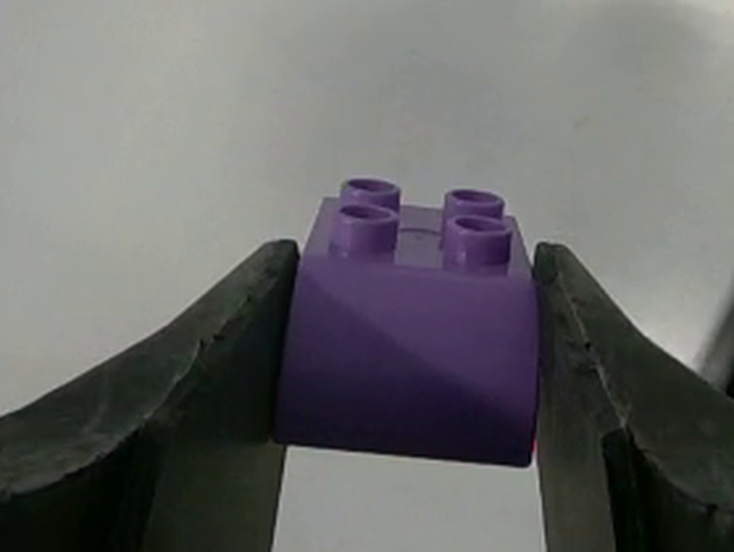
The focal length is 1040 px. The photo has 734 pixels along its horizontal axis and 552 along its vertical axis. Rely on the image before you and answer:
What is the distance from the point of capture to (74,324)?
518mm

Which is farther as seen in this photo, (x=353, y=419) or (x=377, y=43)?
(x=377, y=43)

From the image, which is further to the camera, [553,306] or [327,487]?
[327,487]

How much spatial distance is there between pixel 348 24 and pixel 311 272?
29.0 centimetres

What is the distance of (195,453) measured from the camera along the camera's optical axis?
0.09 metres

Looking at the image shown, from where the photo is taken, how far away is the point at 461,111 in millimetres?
378

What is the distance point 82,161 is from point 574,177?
0.27 m

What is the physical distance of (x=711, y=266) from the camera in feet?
1.06

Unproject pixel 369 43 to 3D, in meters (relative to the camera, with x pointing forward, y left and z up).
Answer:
(0.403, -0.001, 0.092)

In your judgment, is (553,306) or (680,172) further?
(680,172)

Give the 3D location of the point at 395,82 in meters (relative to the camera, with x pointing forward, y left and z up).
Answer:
(0.396, -0.011, 0.075)

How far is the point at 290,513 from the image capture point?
437 mm

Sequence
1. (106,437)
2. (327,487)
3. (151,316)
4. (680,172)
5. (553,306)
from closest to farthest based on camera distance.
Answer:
1. (106,437)
2. (553,306)
3. (680,172)
4. (327,487)
5. (151,316)

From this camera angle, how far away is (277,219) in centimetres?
43.5

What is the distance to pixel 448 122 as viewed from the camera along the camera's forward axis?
0.38m

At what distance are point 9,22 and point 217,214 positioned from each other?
0.611 ft

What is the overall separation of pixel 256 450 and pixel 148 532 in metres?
0.04

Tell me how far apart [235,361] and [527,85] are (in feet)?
0.90

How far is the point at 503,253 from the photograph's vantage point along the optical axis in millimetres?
143

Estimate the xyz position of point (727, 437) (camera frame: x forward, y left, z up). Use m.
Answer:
(0.080, -0.028, -0.012)

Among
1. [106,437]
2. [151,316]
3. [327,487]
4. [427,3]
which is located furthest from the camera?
[151,316]

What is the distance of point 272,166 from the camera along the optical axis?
43.6 cm

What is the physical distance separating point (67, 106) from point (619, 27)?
0.29 m
